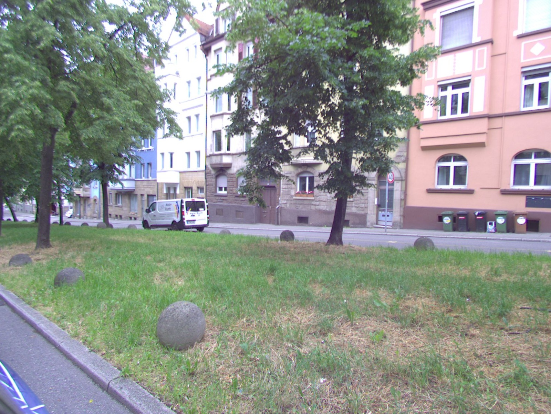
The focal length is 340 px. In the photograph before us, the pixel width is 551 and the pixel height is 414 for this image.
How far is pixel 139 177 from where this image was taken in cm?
3885

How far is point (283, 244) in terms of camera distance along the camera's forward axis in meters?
9.80

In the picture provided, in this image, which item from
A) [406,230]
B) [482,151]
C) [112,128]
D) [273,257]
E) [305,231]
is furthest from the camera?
[305,231]

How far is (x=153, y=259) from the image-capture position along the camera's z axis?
311 inches

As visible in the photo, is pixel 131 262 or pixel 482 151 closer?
pixel 131 262

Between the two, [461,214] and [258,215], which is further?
[258,215]

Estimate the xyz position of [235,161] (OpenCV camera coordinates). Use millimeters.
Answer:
(-3168, -3528, 27414)

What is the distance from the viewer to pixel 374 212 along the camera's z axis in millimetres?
19175

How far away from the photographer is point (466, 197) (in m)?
15.9

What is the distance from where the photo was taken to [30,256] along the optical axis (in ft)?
32.6

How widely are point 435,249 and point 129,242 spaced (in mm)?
9888

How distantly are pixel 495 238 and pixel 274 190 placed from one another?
14.8 meters

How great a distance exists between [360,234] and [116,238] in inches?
432

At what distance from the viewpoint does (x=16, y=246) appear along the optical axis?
1309cm

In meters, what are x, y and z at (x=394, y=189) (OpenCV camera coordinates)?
(6.38, -0.90, 18.24)

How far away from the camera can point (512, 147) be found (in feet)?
48.0

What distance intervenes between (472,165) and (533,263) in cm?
1138

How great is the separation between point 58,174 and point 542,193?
27122 millimetres

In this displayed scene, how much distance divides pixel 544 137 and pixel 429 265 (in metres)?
11.9

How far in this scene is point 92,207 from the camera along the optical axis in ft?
161

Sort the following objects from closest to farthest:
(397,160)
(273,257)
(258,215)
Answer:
(397,160), (273,257), (258,215)

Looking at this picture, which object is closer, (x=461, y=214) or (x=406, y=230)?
(x=461, y=214)

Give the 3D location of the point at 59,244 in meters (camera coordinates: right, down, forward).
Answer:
(-7.54, 1.27, 12.15)
